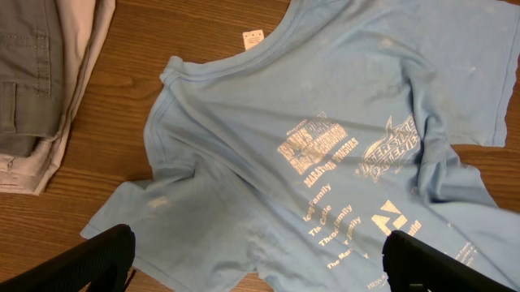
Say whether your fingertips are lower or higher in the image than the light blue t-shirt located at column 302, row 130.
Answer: lower
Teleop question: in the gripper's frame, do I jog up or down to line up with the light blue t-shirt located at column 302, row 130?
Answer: down
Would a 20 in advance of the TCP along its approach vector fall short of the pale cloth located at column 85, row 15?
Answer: no
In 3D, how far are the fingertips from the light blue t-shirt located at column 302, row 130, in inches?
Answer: 10.3 in
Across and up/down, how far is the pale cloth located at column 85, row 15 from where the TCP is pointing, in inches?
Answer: left 7.4 in and up 3.0 in
